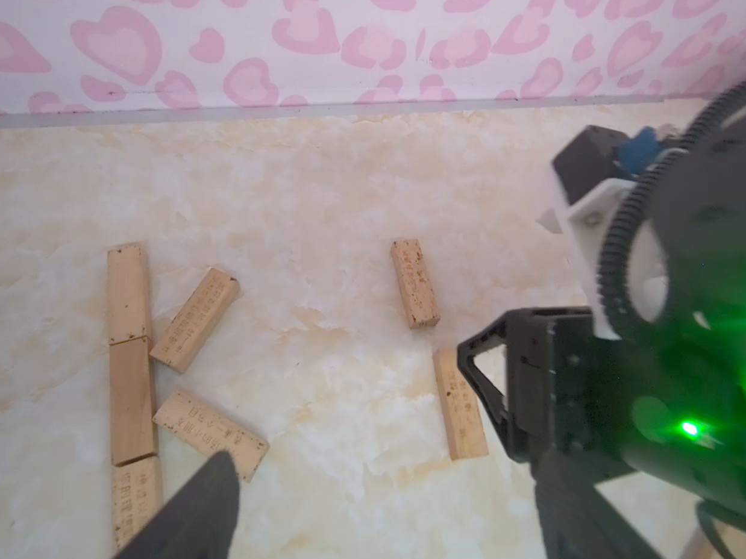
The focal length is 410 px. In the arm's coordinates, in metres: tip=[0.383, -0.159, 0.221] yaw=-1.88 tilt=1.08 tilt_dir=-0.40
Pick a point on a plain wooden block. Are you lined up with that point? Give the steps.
Plain wooden block: pixel (176, 348)
Spot straight below the gripper: (332, 515)
Gap right in the image ≈ -0.121 m
Gap up in the image ≈ 0.095 m
Image right, in the arm's axes = (cos(yaw), sin(yaw)) = (cos(-1.88), sin(-1.88)) = (-0.304, -0.953)
Image up, in the arm's axes = (-sin(yaw), cos(yaw)) = (0.953, -0.304)
Move = gap right · image right + gap up · image up = -0.121 · (-0.304, -0.953) + 0.095 · (0.953, -0.304) = (0.127, 0.086) m
New position = tip + move = (0.383, -0.159) + (0.127, 0.086) = (0.510, -0.073) m
Distance to move = √(0.127² + 0.086²) = 0.153 m
Lined up (within 0.02 m)? 0.153 ≥ 0.02, so no
